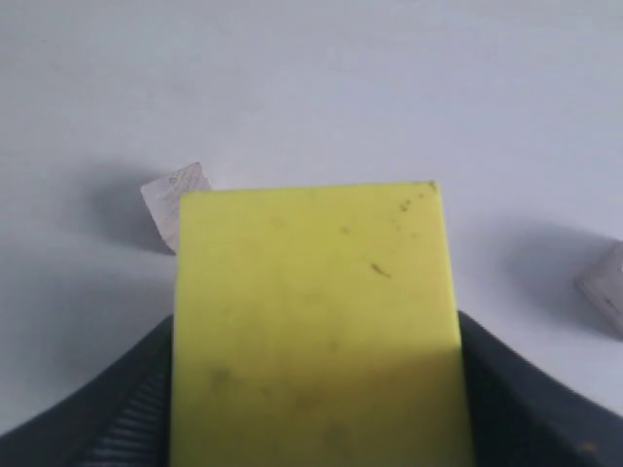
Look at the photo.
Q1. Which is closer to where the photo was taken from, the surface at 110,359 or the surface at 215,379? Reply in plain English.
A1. Going with the surface at 215,379.

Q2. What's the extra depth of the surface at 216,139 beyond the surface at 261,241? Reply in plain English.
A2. Looks like 0.244 m.

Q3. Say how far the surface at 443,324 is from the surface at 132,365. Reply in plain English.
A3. 0.060 m

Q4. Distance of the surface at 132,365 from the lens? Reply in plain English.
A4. Roughly 0.089 m from the viewpoint.

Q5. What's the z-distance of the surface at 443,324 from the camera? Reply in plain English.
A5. Estimated at 0.096 m.

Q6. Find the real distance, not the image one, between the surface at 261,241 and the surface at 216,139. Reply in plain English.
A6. The distance is about 0.257 m.

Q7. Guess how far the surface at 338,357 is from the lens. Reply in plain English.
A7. Around 0.093 m.

